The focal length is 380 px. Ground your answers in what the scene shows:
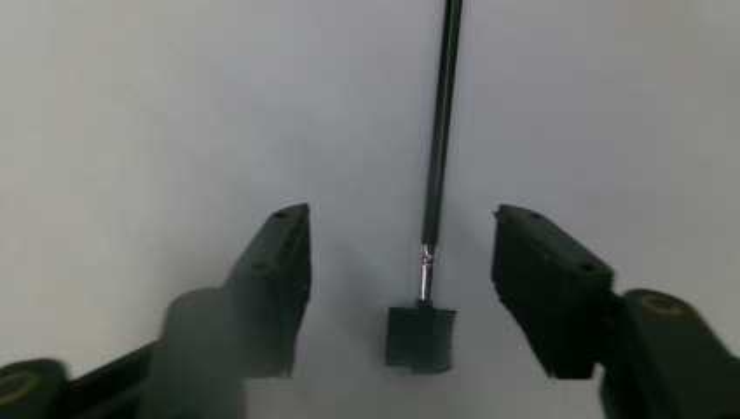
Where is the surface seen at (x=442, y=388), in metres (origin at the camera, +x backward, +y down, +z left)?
(-0.147, 0.070, -0.028)

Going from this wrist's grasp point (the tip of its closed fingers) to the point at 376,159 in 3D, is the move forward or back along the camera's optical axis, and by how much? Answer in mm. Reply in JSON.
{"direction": "forward", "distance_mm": 27}

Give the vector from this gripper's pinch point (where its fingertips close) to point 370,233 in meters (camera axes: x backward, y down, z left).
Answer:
(-0.030, 0.003, 0.008)

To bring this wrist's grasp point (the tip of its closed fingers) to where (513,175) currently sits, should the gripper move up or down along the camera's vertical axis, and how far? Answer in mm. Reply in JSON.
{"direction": "up", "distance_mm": 18}

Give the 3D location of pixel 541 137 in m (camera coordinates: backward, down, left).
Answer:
(-0.134, -0.025, -0.061)

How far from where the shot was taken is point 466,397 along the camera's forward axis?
0.146 meters

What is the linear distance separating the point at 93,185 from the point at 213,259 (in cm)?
5.7

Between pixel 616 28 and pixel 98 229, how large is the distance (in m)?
0.207

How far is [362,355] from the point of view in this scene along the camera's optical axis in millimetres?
148

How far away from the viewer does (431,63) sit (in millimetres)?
134

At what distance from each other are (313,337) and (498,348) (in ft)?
0.234

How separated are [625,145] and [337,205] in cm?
10.4

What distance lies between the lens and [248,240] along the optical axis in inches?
5.79

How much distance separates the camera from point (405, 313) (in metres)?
0.142

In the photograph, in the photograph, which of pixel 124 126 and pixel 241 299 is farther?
pixel 124 126

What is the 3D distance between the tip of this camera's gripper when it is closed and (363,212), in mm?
32

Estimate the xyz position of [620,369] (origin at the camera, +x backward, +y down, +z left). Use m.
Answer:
(-0.062, 0.027, -0.042)

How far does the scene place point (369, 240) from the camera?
0.143 m

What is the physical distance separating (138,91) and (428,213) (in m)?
0.119

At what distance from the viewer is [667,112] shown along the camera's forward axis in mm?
130

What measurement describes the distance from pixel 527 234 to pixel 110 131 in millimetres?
154

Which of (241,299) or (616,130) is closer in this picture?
(241,299)

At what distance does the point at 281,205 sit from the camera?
0.474 ft

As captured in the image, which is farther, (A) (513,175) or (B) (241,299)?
(A) (513,175)

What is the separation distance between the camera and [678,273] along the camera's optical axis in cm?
13.5
